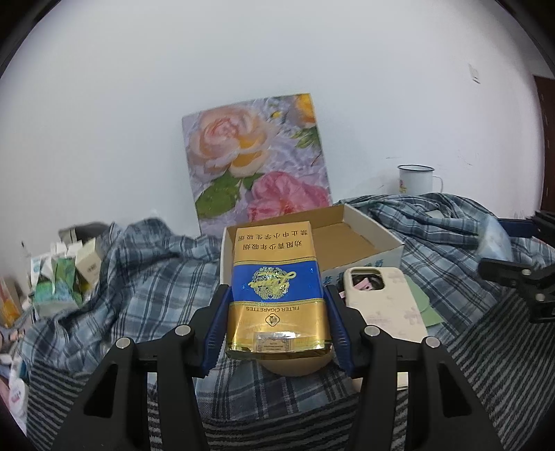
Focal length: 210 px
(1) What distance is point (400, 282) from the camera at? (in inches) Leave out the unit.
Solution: 7.7
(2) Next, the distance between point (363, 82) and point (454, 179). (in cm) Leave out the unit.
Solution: 54.0
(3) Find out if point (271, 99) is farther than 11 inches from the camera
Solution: yes
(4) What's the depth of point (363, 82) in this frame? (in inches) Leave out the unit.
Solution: 17.4
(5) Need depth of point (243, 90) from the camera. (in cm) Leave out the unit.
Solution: 41.0
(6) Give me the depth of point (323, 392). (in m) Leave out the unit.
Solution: 0.137
